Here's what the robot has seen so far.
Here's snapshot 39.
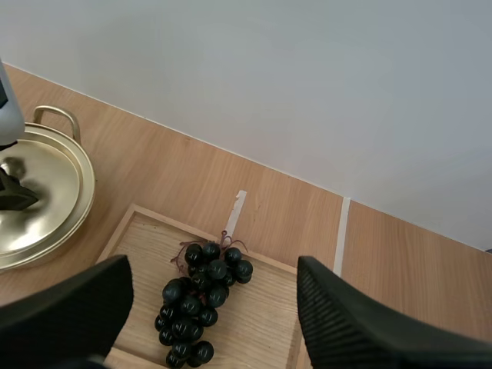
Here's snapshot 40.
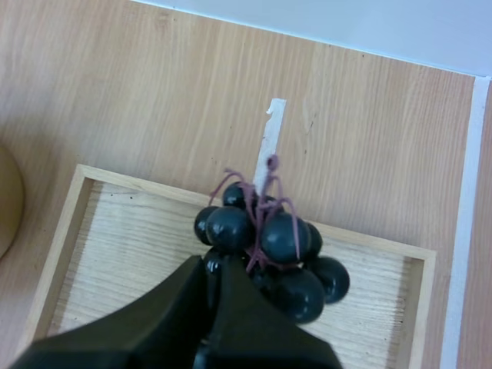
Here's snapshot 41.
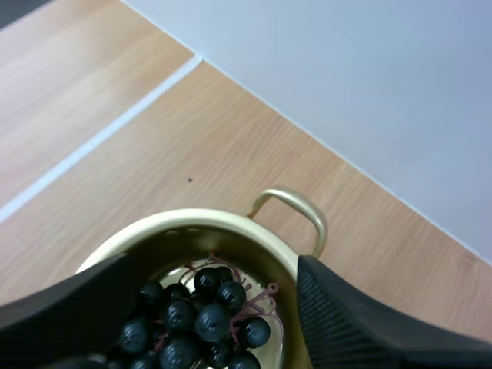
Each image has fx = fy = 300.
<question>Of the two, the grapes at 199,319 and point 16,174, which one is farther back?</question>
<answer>Point 16,174.</answer>
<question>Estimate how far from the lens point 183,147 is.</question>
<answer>30.0cm.</answer>
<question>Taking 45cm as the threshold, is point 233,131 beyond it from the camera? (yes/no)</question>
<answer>No.</answer>
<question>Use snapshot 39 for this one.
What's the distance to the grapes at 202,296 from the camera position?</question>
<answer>31.8cm.</answer>
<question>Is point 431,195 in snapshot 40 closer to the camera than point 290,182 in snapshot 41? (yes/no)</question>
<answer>Yes.</answer>
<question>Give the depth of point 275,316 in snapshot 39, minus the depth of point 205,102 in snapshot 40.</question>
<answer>12.4cm.</answer>
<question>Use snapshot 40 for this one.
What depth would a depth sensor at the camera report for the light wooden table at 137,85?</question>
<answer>24.3cm.</answer>
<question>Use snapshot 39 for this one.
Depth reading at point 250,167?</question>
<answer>47.5cm.</answer>
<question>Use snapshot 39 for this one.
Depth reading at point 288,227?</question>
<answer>43.9cm.</answer>
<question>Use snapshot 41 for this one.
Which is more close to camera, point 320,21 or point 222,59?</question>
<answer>Point 320,21.</answer>
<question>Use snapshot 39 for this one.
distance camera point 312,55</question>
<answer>30.4cm.</answer>
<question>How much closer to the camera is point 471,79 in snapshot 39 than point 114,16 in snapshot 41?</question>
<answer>10.2cm.</answer>
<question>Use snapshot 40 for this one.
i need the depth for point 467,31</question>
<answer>20.6cm.</answer>
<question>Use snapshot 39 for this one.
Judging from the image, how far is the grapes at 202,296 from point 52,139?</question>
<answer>24.9cm.</answer>
